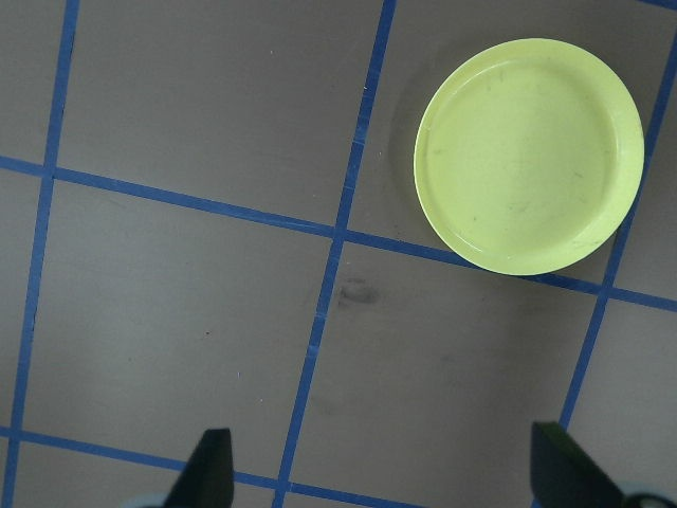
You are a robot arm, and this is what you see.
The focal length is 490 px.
the spot at pixel (184,448) range from camera - 18 in
the spot at pixel (506,434) range from camera - 18 in
the spot at pixel (449,320) range from camera - 17 in
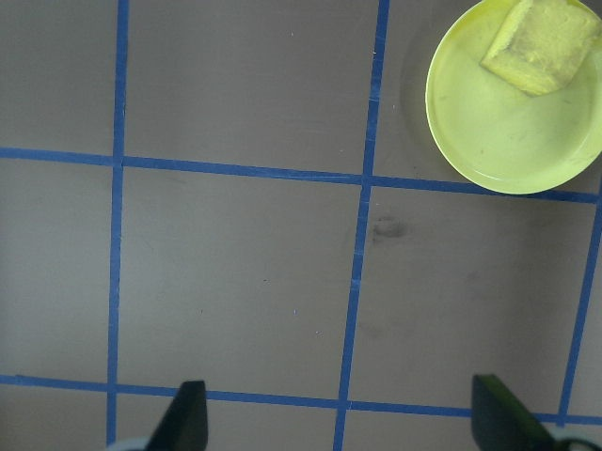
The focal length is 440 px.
the spot at pixel (450,406) range from camera - 18 in
the spot at pixel (190,433) range from camera - 5 in
the spot at pixel (206,72) range from camera - 16 in
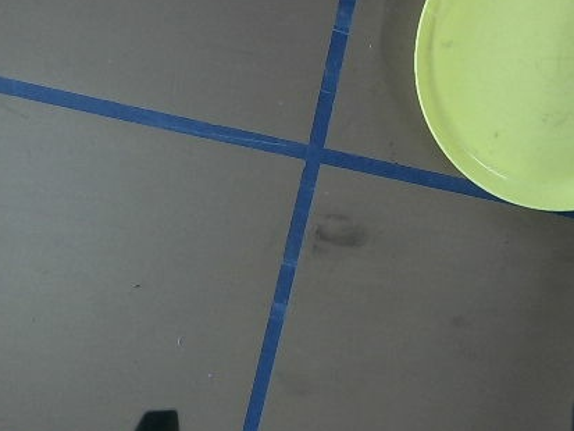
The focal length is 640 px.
the spot at pixel (127,6) range from camera - 15 in
the spot at pixel (266,164) range from camera - 16 in
the spot at pixel (378,31) range from camera - 15 in
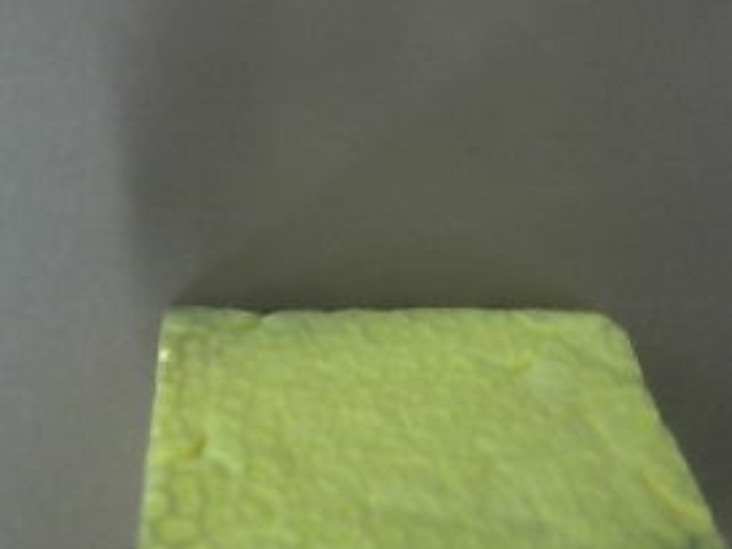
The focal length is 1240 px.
the spot at pixel (186,73) range from camera - 6 in
the spot at pixel (467,370) range from camera - 6 in
the spot at pixel (355,60) range from camera - 6 in
